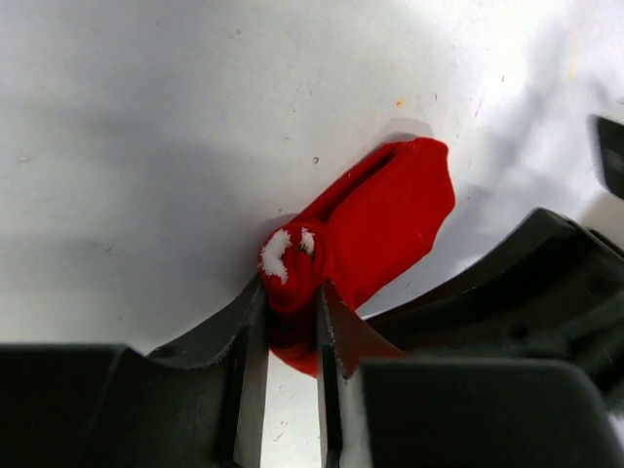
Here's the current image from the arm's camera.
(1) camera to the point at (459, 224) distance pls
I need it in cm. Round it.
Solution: Roughly 23cm.
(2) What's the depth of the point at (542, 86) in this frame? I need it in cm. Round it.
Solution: It's about 21cm away.
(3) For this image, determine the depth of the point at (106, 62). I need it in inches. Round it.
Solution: That's 4in.
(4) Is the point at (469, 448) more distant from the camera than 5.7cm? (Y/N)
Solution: N
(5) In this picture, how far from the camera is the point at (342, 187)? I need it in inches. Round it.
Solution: 6in.
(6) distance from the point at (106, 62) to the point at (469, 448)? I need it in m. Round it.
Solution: That's roughly 0.10m.
